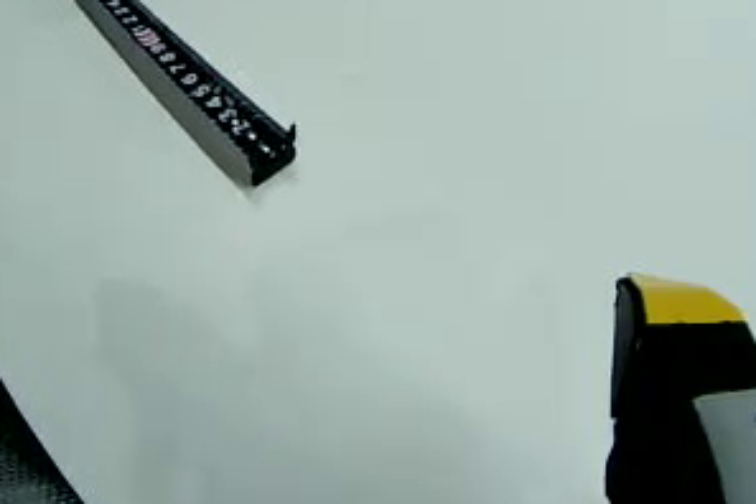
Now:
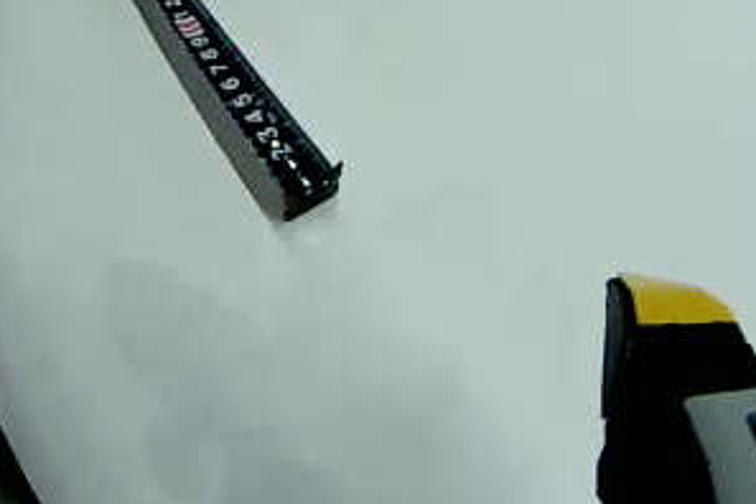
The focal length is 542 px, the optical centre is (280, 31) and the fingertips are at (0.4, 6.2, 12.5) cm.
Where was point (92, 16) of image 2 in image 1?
[57, 43]
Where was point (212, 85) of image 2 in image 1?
[174, 82]
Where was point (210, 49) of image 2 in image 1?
[167, 53]
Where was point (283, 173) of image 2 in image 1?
[245, 145]
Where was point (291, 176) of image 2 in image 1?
[253, 146]
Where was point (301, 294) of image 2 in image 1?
[275, 258]
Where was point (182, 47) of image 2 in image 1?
[142, 54]
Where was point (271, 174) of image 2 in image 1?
[235, 147]
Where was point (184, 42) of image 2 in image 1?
[144, 50]
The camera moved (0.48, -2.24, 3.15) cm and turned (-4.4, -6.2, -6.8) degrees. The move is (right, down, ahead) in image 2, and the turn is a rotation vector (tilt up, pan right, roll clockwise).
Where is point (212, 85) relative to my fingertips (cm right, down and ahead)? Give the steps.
Match in image 1: (174, 82)
Lens distortion: small
Corrected for the turn = (174, 82) rotated by (4.4, 6.2, 6.8) degrees = (231, 31)
Parallax in y = 31 - 85 = -54 px
Pixels from centre = 31 - 31 = 0 px
Depth = (focal length · move down - pixels from centre · move ahead) / parallax = (542 · (-2.24) - 0 · 3.15) / (-54) = (-1214.08 - 0) / (-54) = -1214.08 / (-54) = 22.5 cm
Right of the camera = (x - centre x) · depth / focal length = (212 - 280) · 22.5 / 542 = -2.8 cm
Down from the camera = (y - centre y) · depth / focal length = (85 - 31) · 22.5 / 542 = 2.2 cm
From the fingertips = (right, down, depth) - fingertips = (-2.8, 2.2, 22.5) - (0.4, 6.2, 12.5) = (-3.2, -4.0, 10.0) cm
Between the fingers? no
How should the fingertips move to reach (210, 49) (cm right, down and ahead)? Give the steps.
Match in image 1: (167, 53)
Lens distortion: small
Corrected for the turn = (167, 53) rotated by (4.4, 6.2, 6.8) degrees = (228, 2)
Parallax in y = 2 - 49 = -47 px
Pixels from centre = 2 - 31 = -29 px
Depth = (focal length · move down - pixels from centre · move ahead) / parallax = (542 · (-2.24) - (-29) · 3.15) / (-47) = (-1214.08 - (-91.35)) / (-47) = -1122.73 / (-47) = 23.9 cm
Right of the camera = (x - centre x) · depth / focal length = (210 - 280) · 23.9 / 542 = -3.1 cm
Down from the camera = (y - centre y) · depth / focal length = (49 - 31) · 23.9 / 542 = 0.8 cm
From the fingertips = (right, down, depth) - fingertips = (-3.1, 0.8, 23.9) - (0.4, 6.2, 12.5) = (-3.5, -5.4, 11.4) cm
Between the fingers? no
